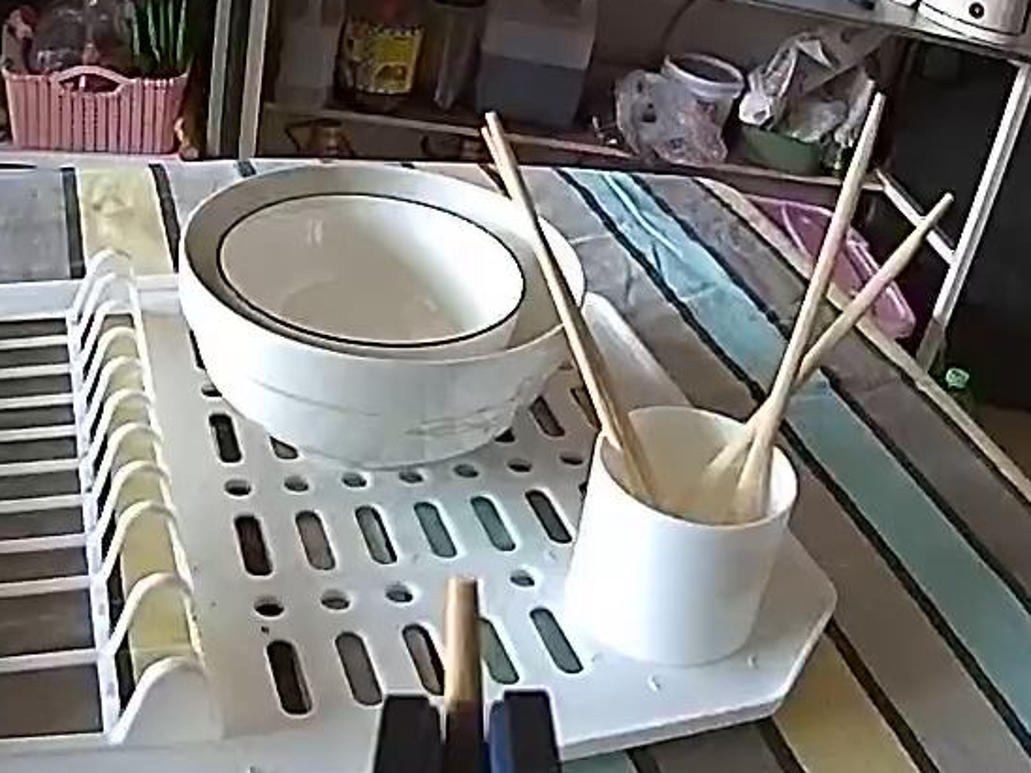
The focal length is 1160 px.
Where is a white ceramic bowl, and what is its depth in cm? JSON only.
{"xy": [354, 268], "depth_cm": 47.0}
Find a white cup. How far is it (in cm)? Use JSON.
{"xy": [657, 591], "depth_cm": 36.0}
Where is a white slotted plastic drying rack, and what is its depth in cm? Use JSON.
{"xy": [8, 582], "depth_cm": 36.3}
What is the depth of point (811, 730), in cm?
37.7
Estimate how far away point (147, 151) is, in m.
1.312
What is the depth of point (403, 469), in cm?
45.2
